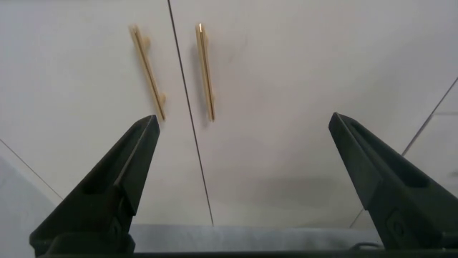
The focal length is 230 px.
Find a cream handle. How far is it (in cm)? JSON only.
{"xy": [140, 41], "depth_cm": 29.2}
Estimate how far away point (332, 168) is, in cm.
49.4
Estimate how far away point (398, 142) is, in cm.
42.4
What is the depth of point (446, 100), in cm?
35.3
